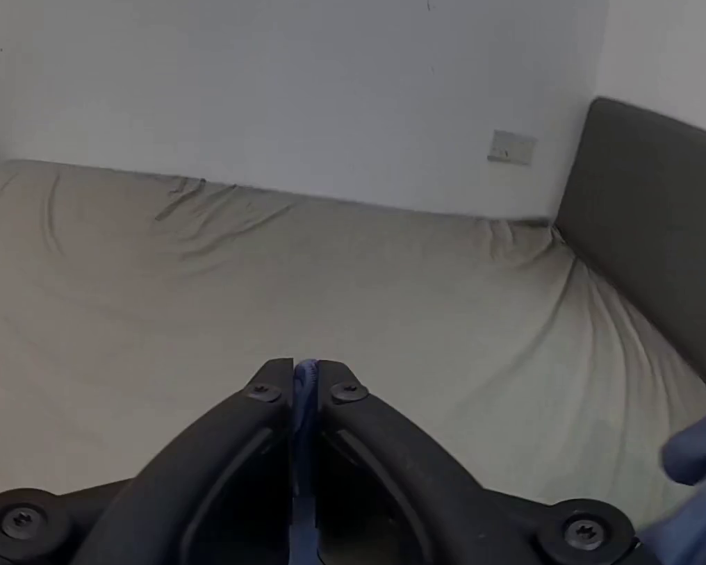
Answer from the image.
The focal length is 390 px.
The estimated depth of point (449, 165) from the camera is 1210mm.
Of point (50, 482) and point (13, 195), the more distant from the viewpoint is point (13, 195).
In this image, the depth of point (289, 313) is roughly 736mm.
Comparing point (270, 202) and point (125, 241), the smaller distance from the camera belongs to point (125, 241).
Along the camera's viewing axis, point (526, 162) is 1237mm out.
